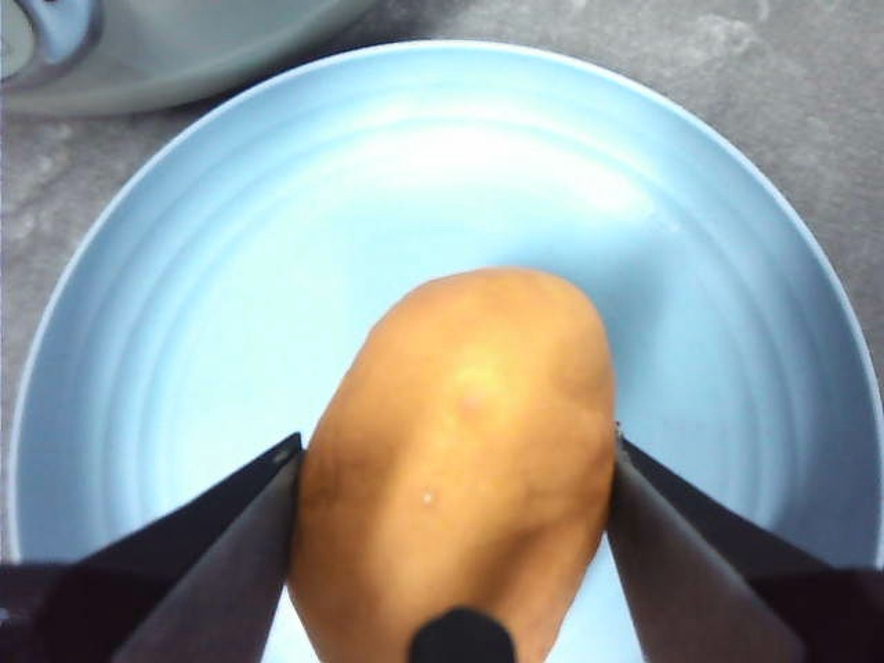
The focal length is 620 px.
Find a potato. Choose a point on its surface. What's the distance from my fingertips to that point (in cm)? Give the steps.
Where the fingertips would meet: at (452, 449), depth ≈ 13.4 cm
Potato: at (464, 442), depth ≈ 9.4 cm
Forward = object depth − fingertip depth = 9.4 − 13.4 = -4.0 cm
Right of the fingertips ≈ 0.2 cm
Down from the fingertips ≈ -0.9 cm
Straight-line distance = √(forward² + right² + down²) = √((-4.0)² + 0.2² + (-0.9)²) = 4.1 cm
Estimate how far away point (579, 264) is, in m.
0.17
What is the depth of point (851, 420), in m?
0.14
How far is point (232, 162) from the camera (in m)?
0.17
